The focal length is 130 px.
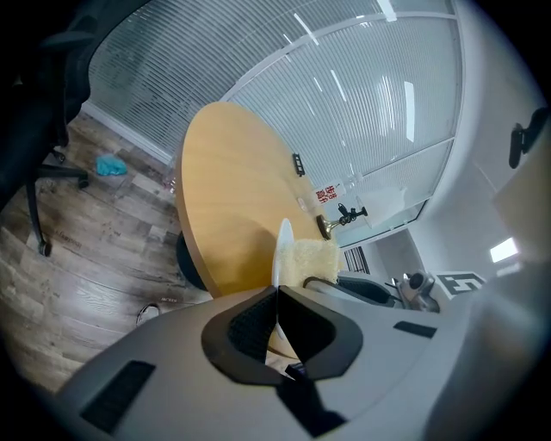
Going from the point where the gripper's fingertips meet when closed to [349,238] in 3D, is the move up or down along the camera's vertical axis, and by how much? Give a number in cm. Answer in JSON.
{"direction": "down", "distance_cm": 28.4}

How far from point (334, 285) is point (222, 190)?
6.98 inches

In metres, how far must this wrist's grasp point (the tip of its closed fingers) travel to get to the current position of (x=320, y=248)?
0.04

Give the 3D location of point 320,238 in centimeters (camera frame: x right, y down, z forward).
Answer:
(19.3, 7.0, 53.3)

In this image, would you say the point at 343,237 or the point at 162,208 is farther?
the point at 343,237

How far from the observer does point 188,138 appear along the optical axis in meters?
0.14

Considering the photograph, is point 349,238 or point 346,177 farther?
point 349,238

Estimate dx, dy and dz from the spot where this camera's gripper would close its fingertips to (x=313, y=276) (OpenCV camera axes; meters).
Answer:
(0.029, -0.001, 0.006)

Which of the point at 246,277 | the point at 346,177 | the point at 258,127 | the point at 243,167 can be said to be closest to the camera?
the point at 246,277

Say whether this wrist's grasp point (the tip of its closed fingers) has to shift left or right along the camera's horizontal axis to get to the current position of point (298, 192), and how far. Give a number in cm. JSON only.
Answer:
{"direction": "right", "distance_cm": 8.3}

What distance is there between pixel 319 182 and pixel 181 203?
3.696 feet

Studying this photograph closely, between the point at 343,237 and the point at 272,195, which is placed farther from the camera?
the point at 343,237

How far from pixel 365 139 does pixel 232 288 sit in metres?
1.16

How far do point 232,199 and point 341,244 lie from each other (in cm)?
290.8

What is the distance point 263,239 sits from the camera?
210 millimetres

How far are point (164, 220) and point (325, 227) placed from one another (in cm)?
91.6

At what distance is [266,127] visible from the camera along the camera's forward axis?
1.756 feet

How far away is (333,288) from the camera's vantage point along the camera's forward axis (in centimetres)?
10.5

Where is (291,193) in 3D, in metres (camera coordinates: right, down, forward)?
(0.054, -0.094, 0.424)

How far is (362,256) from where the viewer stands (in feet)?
8.66

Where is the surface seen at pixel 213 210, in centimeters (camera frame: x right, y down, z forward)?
(-7.4, -1.3, 14.8)

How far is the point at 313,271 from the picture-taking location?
0.378 ft

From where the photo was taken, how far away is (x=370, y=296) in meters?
0.12

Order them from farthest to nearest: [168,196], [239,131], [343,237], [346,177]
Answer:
[343,237] > [168,196] > [346,177] > [239,131]

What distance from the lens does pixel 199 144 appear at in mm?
161

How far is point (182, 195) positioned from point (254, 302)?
0.420ft

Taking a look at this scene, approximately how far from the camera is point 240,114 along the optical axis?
33.7cm
